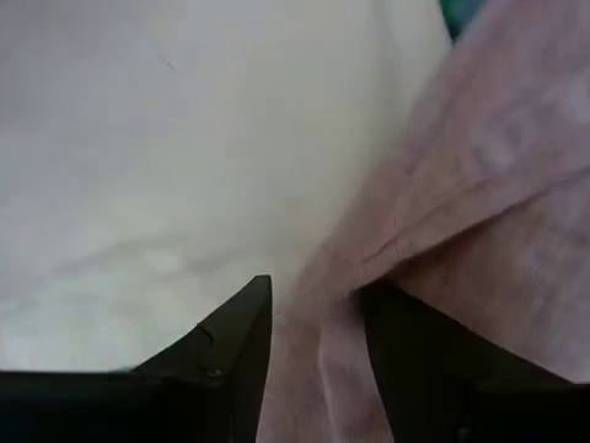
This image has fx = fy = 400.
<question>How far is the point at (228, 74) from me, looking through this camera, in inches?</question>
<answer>It's roughly 6 in from the lens.</answer>
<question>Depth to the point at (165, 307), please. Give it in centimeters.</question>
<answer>Roughly 14 cm from the viewpoint.</answer>
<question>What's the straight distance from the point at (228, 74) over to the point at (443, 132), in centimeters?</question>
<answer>I get 8 cm.</answer>
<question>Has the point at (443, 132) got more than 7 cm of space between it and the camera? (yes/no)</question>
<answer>Yes</answer>
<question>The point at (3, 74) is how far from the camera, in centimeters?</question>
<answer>Maybe 15 cm.</answer>
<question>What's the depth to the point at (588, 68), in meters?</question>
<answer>I'd say 0.14 m.</answer>
